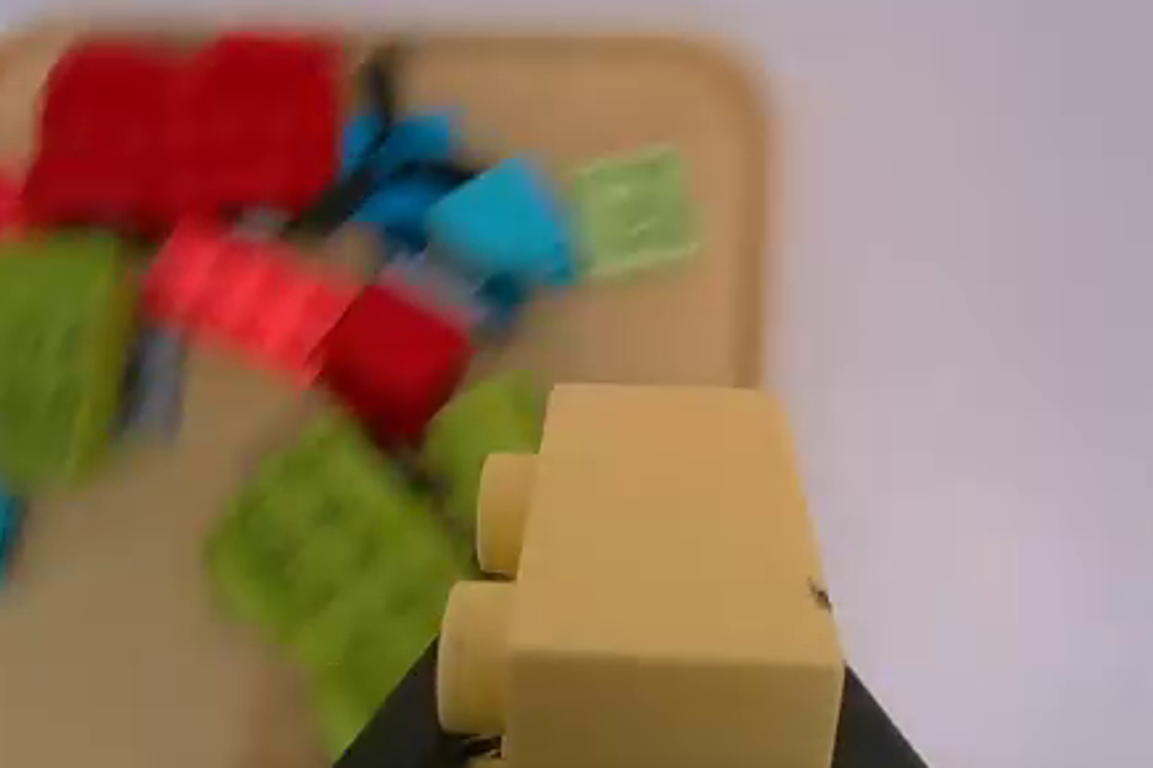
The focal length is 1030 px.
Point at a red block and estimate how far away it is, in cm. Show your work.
Location: (159, 138)
Edge pixels: (40, 131), (336, 131)
Size in the image = 336 - 40 = 296 px
True size ≈ 9.4 cm
Distance from the camera = focal length × true size / size in the image = 1030 × 9.4 / 296 = 32.7 cm
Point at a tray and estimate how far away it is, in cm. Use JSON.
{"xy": [25, 753], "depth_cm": 30.2}
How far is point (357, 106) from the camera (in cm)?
32.3
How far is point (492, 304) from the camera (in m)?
0.29
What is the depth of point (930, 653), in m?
0.28
